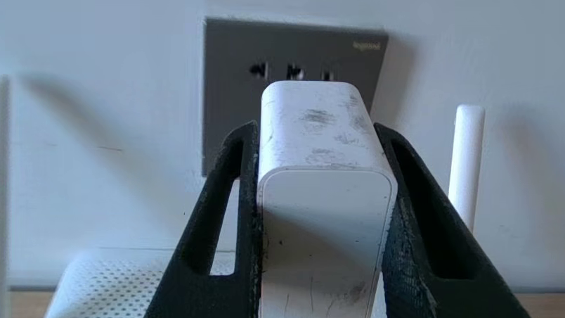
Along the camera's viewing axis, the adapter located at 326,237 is 4 inches out.
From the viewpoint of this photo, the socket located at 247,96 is 10 inches away.
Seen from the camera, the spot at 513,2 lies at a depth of 10 inches.
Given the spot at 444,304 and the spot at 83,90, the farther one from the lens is the spot at 83,90.
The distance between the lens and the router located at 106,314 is 11 inches.
